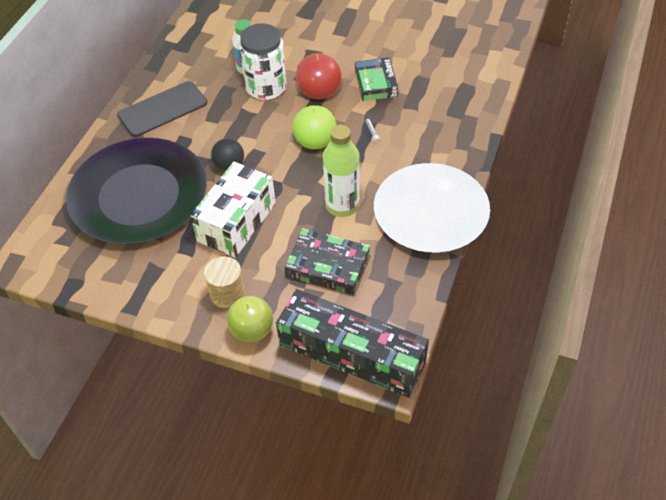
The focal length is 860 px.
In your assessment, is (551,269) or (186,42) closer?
(186,42)

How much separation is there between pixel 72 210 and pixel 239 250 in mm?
290

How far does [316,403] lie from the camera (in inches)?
81.55

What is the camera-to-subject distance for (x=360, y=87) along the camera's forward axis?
1563mm

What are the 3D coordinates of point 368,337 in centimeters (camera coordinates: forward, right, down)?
(119.1, 4.9, 12.2)

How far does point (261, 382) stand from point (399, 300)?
887 mm

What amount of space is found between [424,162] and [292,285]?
33.6cm

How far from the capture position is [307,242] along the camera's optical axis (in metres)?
1.345

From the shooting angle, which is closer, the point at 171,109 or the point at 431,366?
the point at 171,109

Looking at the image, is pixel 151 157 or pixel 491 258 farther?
pixel 491 258

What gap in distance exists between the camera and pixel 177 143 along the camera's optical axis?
1.491 meters

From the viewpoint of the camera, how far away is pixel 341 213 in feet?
4.592

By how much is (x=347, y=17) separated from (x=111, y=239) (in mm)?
685

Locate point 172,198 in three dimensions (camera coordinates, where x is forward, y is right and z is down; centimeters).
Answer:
(143.6, -26.8, -8.6)

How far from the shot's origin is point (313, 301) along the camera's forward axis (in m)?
1.230

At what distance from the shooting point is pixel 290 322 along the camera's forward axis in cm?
120.9

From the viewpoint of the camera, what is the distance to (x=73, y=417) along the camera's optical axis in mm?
2067
